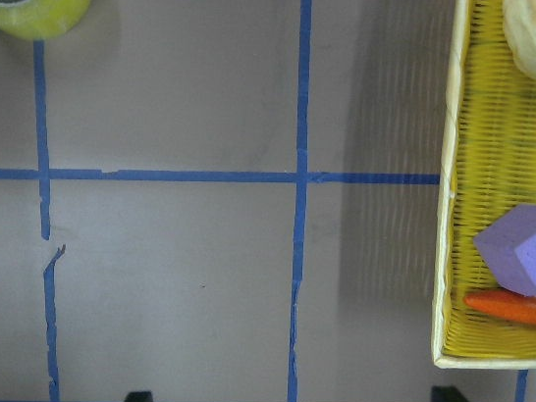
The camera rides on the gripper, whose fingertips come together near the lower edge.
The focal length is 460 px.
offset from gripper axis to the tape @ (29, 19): 198 mm to the left / 210 mm up
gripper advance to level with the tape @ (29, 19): 237 mm
